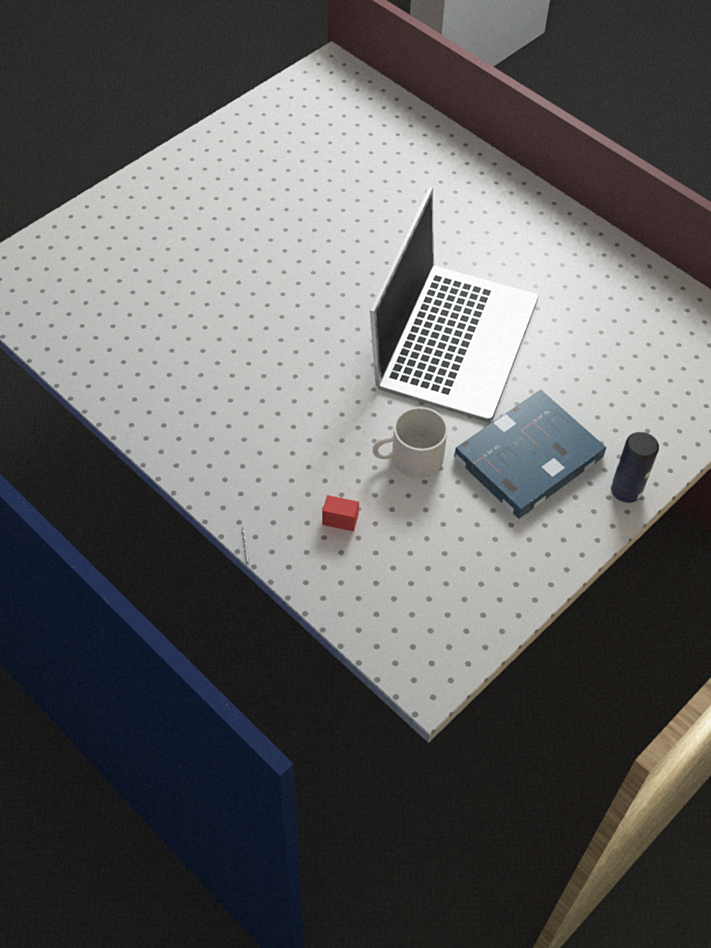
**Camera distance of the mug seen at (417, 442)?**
7.0 ft

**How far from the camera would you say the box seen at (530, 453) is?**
6.9 ft

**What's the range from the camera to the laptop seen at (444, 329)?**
7.4 ft

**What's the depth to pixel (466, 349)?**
7.3 ft

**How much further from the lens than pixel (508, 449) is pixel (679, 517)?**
2.4 ft

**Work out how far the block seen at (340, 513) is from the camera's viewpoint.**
6.6 ft

